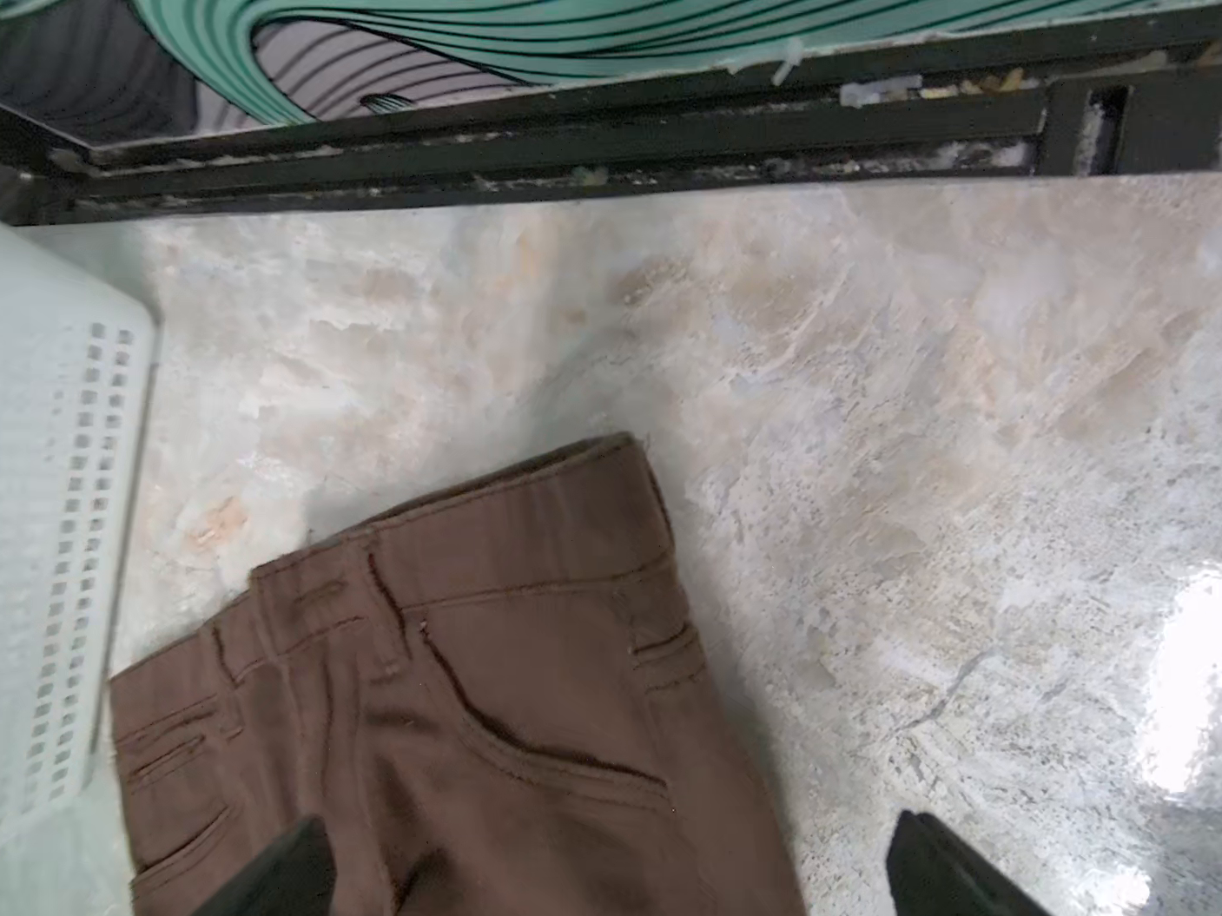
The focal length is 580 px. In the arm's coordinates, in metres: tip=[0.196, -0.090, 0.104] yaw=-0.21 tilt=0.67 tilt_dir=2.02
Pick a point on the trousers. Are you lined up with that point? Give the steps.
Trousers: at (474, 767)
Spot straight below the gripper: (739, 697)
Offset right in the picture ≈ -0.097 m
Offset up in the picture ≈ -0.032 m
Picture right, in the arm's axes = (cos(yaw), sin(yaw)) = (cos(-0.21), sin(-0.21)) = (0.978, -0.208)
Picture up, in the arm's axes = (-sin(yaw), cos(yaw)) = (0.208, 0.978)
Move = offset right × picture right + offset up × picture up = -0.097 × (0.978, -0.208) + (-0.032) × (0.208, 0.978) = (-0.102, -0.011) m
Target = tip + move = (0.196, -0.090) + (-0.102, -0.011) = (0.094, -0.101) m
Distance to move = √((-0.102)² + (-0.011)²) = 0.103 m
Lined up (within 0.02 m)? 0.103 ≥ 0.02, so no
